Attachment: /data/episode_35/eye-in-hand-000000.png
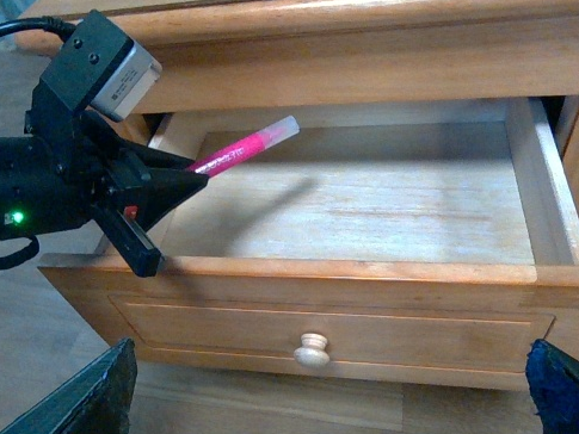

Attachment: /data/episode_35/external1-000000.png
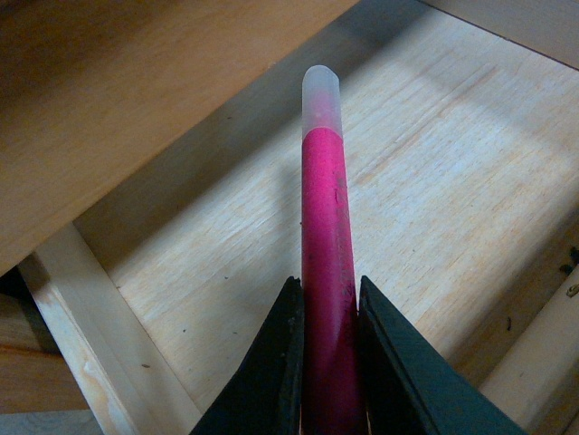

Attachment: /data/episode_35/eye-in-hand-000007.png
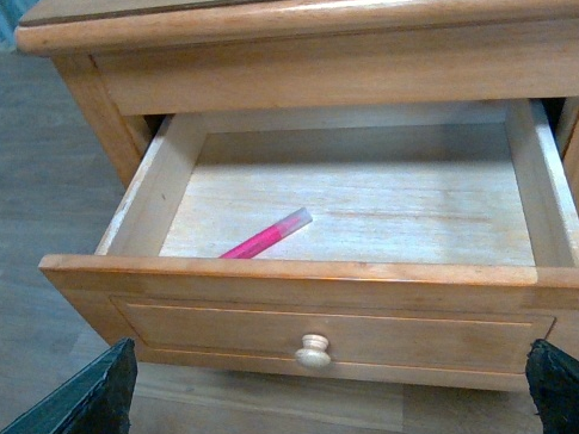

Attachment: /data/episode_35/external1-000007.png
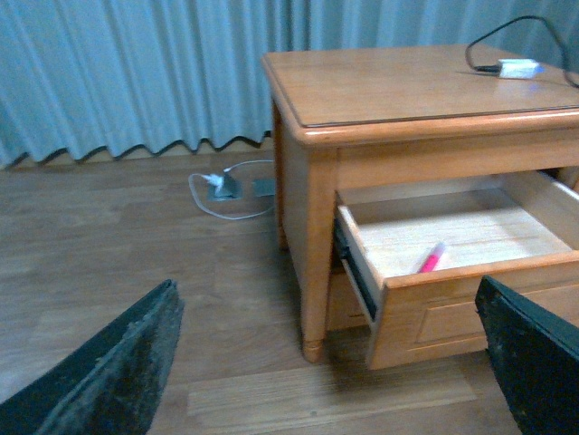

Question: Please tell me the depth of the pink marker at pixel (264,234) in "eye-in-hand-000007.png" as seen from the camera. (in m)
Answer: 0.435 m

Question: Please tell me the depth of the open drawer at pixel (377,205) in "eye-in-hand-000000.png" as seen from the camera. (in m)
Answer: 0.447 m

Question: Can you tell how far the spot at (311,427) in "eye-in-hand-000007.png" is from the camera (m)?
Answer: 0.616 m

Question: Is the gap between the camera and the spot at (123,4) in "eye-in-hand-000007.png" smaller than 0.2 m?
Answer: no

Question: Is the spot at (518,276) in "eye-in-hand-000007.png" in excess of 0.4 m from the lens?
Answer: no

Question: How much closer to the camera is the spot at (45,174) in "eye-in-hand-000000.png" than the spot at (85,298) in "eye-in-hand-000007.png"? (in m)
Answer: 0.088 m

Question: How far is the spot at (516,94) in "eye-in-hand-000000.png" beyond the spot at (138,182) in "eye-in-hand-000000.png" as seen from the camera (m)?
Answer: 0.091 m

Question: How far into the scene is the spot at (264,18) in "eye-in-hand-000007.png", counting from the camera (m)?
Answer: 0.331 m

